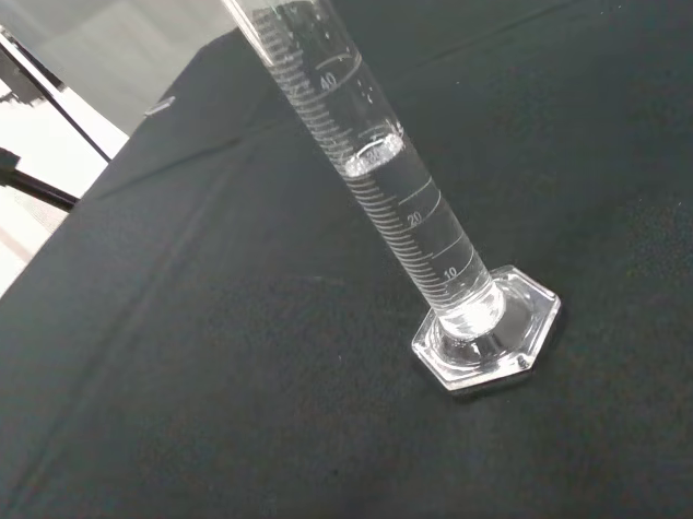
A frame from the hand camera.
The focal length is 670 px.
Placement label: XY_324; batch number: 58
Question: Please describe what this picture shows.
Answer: A clear graduated cylinder with a hexagonal base, partly filled with a colourless liquid, stands on a dark cloth-like surface, with a bright area and dark objects at the upper left.

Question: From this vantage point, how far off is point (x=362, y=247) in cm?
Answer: 36.5

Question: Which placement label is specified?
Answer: XY_324

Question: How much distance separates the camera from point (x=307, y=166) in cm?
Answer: 47.5

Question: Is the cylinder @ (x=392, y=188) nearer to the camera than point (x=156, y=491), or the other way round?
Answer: cylinder @ (x=392, y=188)

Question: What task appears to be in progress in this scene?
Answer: The task appears to involve measuring or handling liquid in a graduated cylinder.

